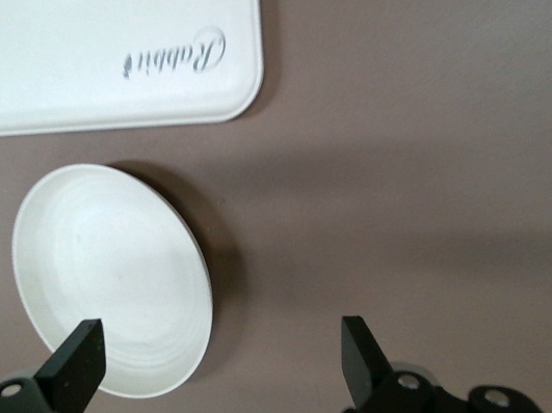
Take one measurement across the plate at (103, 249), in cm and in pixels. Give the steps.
True size ≈ 19.6 cm
Edges: (57, 169), (168, 390)
Size in pixels = √((168 − 57)² + (390 − 169)²) = 247 px
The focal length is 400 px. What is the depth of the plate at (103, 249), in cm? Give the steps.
Depth = focal length × true size ÷ size in pixels = 400 × 19.6 ÷ 247 = 31.7 cm
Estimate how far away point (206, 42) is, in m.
0.28
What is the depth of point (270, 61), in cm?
26.4
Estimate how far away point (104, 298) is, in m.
0.35
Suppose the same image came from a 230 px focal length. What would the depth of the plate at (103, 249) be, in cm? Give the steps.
Depth = focal length × true size ÷ size in pixels = 230 × 19.6 ÷ 247 = 18.3 cm
